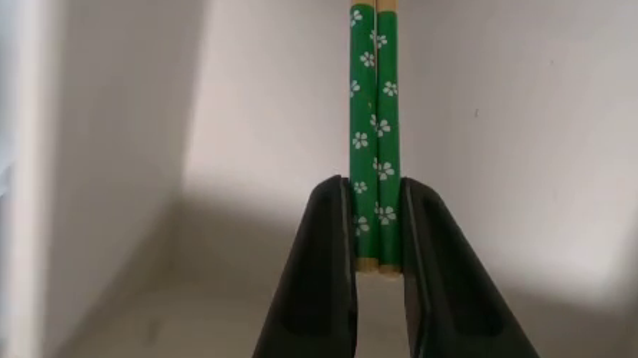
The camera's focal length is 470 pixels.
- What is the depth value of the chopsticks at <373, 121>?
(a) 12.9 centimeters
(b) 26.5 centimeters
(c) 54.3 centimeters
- a
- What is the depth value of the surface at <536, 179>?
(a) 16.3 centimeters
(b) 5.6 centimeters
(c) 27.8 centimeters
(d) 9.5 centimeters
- c
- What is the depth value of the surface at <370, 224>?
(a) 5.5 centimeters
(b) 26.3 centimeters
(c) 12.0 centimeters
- c
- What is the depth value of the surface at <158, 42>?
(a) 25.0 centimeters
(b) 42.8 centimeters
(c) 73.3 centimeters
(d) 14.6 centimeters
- a
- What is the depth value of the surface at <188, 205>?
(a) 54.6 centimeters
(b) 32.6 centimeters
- b
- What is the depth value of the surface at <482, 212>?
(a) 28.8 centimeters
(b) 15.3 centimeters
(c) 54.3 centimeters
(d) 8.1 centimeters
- a
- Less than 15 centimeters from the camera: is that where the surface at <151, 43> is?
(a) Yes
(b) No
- b
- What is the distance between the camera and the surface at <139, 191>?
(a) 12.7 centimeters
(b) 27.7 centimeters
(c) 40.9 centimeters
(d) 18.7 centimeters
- b
